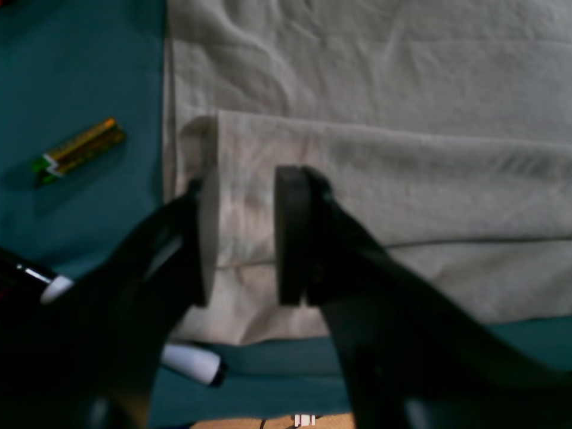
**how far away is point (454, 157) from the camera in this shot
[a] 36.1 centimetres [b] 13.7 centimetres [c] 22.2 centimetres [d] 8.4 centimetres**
c

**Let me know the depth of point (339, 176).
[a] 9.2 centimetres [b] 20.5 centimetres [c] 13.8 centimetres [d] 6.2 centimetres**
b

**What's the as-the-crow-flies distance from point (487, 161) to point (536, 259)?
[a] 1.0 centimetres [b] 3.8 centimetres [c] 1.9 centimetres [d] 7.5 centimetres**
d

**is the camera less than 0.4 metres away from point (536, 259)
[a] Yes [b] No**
a

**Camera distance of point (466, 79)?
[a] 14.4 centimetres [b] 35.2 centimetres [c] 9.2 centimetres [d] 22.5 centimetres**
d

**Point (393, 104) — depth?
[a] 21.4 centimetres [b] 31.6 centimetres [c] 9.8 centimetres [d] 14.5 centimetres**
a

